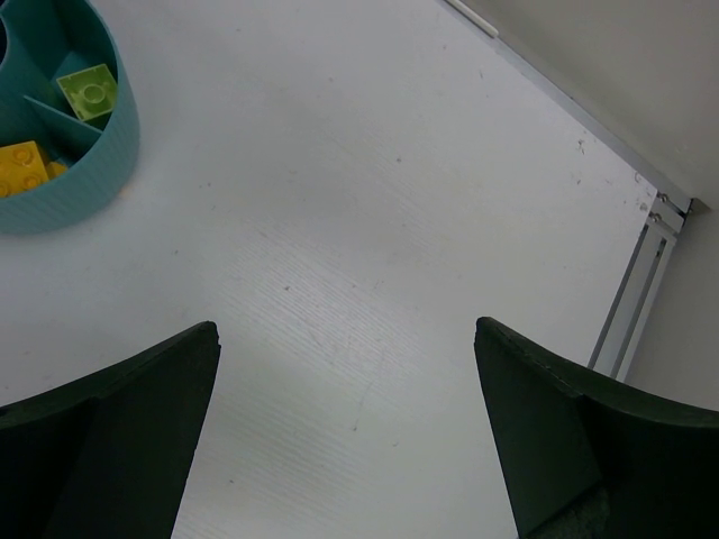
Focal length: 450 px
If the image were rotated 180 degrees, which side would the lime green lego located at (91, 89) be on, left or right?
a. left
b. right
b
Does the right half of the photo contain more or less of the teal dish located at (53, 39) than the left half?
a. less
b. more
a
